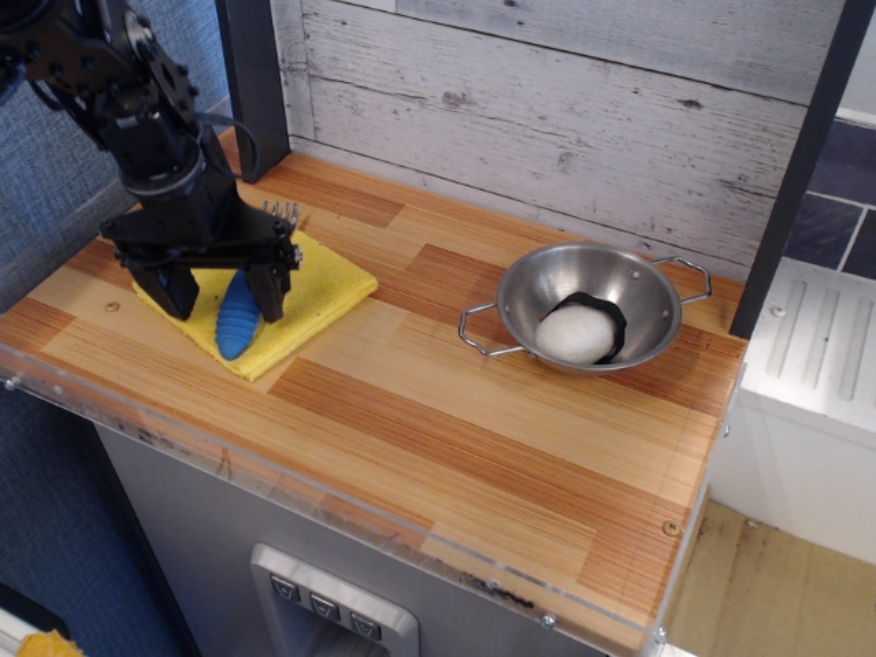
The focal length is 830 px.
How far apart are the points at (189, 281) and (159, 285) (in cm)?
3.3
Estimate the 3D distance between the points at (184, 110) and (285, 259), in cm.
9.6
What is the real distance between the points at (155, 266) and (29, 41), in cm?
18.9
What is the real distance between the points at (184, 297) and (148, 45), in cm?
17.3
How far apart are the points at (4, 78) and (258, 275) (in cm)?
15.9
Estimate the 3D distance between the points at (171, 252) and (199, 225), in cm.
4.4
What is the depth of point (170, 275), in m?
0.459
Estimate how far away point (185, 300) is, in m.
0.473
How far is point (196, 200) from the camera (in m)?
0.394
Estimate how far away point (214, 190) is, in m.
0.414
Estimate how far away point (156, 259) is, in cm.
43.9
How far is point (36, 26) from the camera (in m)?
0.253
